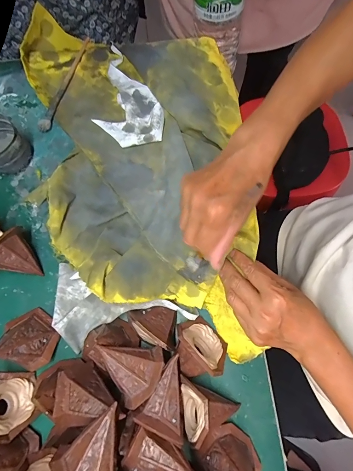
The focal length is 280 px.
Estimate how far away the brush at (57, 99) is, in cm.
43.7
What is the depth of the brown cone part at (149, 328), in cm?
30.4
